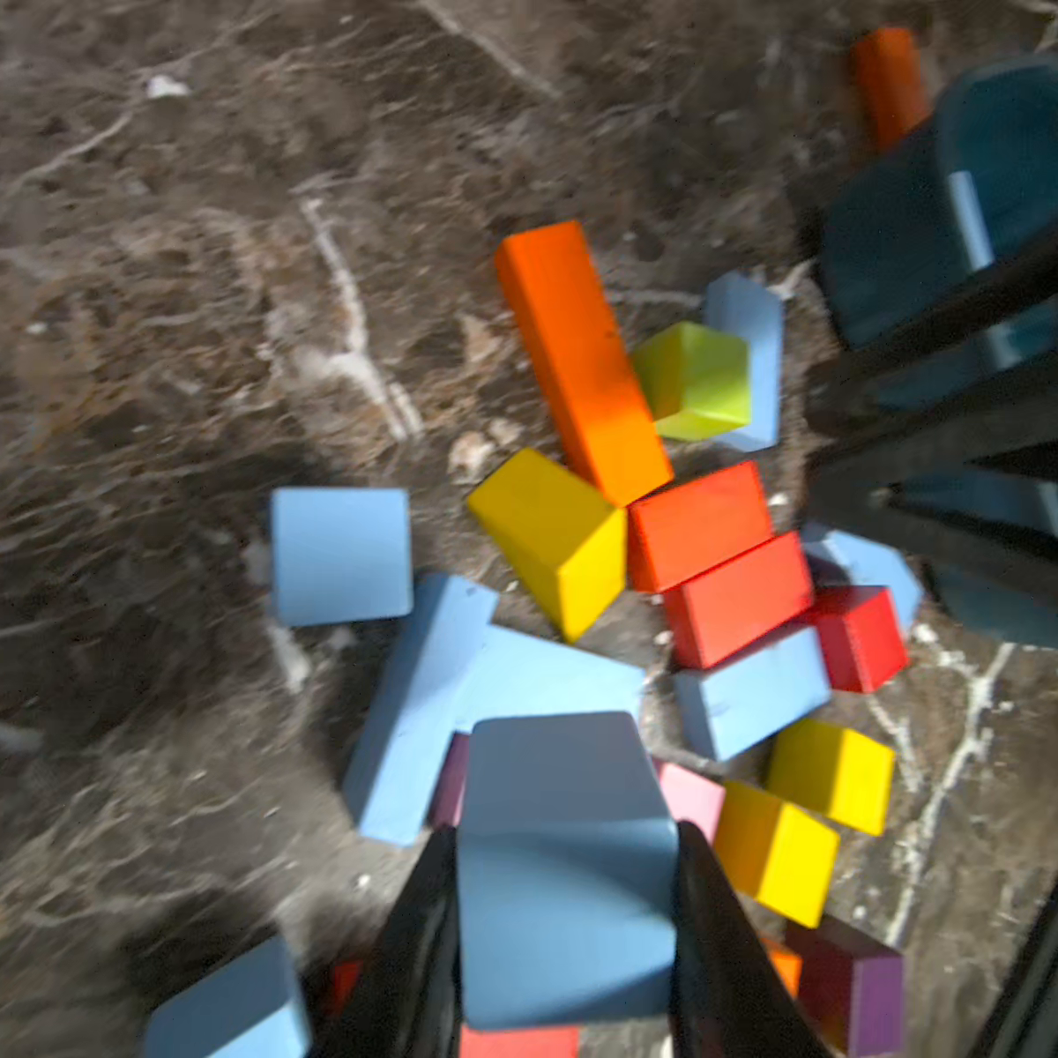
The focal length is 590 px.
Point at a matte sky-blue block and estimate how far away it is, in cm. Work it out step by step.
Position in the image: (758, 692)
Edges: (738, 655), (771, 735)
Size in the image = sqrt((771 - 738)^2 + (735 - 655)^2) = 87 px
Actual size: about 3.1 cm
Distance from the camera = focal length * actual size / size in the image = 590 * 3.1 / 87 = 21.0 cm
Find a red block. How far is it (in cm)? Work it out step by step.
Position in the image: (753, 592)
Edges: (721, 565), (758, 638)
Size in the image = sqrt((758 - 721)^2 + (638 - 565)^2) = 82 px
Actual size: about 2.9 cm
Distance from the camera = focal length * actual size / size in the image = 590 * 2.9 / 82 = 20.9 cm
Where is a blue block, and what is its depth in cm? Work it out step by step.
Position in the image: (570, 835)
Edges: (457, 876), (675, 866)
Size in the image = sqrt((675 - 457)^2 + (876 - 866)^2) = 218 px
Actual size: about 2.8 cm
Distance from the camera = focal length * actual size / size in the image = 590 * 2.8 / 218 = 7.6 cm
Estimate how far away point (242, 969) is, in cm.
13.3
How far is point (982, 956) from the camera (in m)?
0.28
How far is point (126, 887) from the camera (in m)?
0.14
